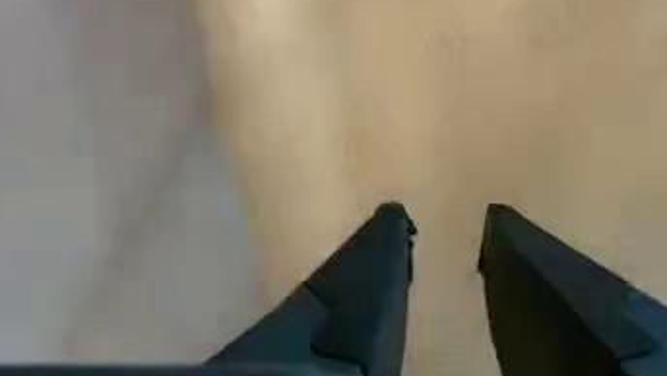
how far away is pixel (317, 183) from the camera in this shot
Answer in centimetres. ~16.0 cm
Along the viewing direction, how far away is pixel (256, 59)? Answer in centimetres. ~16.5 cm
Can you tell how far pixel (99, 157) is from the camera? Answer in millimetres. ~160 mm
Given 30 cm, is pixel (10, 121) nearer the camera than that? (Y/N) Y
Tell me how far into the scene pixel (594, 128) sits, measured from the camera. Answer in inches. ~6.4 in
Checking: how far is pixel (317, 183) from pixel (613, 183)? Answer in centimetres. ~7.8 cm
